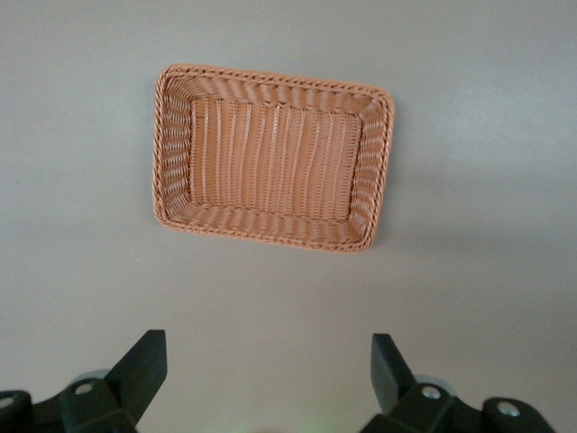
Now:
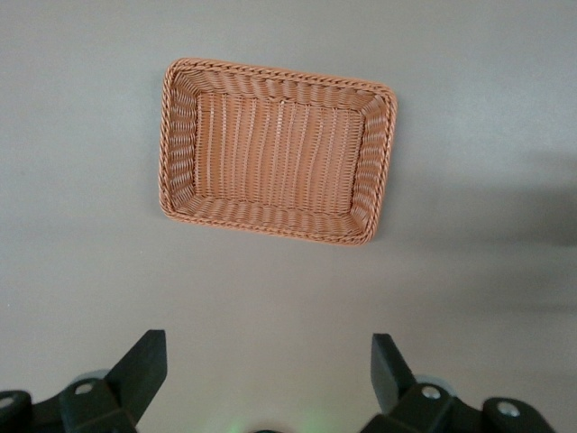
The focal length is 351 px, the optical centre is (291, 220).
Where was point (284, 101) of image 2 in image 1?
[279, 106]
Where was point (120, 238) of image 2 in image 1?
[116, 246]
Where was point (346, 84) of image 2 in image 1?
[342, 88]
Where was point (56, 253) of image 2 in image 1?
[52, 262]
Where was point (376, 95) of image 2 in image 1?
[373, 99]
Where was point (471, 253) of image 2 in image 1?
[473, 258]
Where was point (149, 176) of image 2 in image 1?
[143, 183]
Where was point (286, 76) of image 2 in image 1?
[280, 81]
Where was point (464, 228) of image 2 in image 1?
[466, 233]
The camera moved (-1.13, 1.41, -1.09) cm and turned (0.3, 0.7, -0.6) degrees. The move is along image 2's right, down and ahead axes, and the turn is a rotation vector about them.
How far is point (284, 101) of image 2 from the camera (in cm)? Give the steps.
Same point in image 1: (279, 106)
Lens distortion: small
Corrected for the turn = (279, 106) rotated by (-0.3, -0.7, 0.6) degrees = (276, 108)
Shift in x = 276 - 284 = -8 px, too small to triangulate
Depth by eye ≈ 54.9 cm
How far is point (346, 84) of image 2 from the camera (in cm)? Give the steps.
Same point in image 1: (342, 88)
Lens distortion: small
Corrected for the turn = (342, 88) rotated by (-0.3, -0.7, 0.6) degrees = (339, 91)
Shift in x = 339 - 346 = -7 px, too small to triangulate
Depth by eye ≈ 49.3 cm
